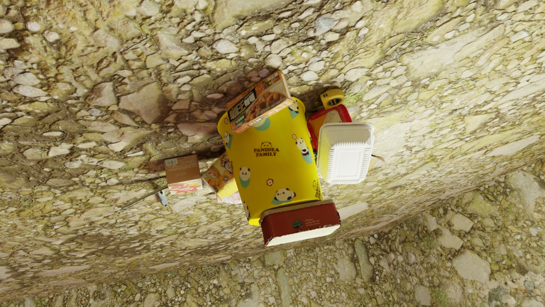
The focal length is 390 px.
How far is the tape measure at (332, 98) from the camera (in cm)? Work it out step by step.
Opposite edges: (321, 102), (343, 93)
Actual span ≈ 5.7 cm
Apparent span = sqrt((343 - 321)^2 + (102 - 93)^2) = 24 px
Depth = focal length * actual span / apparent span = 390 * 5.7 / 24 = 92.6 cm
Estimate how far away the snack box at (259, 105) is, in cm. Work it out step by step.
Opposite edges: (228, 119), (287, 85)
Actual span ≈ 14.7 cm
Apparent span = sqrt((287 - 228)^2 + (119 - 85)^2) = 68 px
Depth = focal length * actual span / apparent span = 390 * 14.7 / 68 = 84.3 cm
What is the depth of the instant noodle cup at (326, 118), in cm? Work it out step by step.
Opposite edges: (310, 136), (346, 107)
Actual span ≈ 12.5 cm
Apparent span = sqrt((346 - 310)^2 + (136 - 107)^2) = 46 px
Depth = focal length * actual span / apparent span = 390 * 12.5 / 46 = 106.0 cm
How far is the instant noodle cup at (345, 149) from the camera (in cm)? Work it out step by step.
Opposite edges: (345, 122), (345, 184)
Actual span ≈ 15.4 cm
Apparent span = 184 - 122 = 62 px
Depth = focal length * actual span / apparent span = 390 * 15.4 / 62 = 96.9 cm
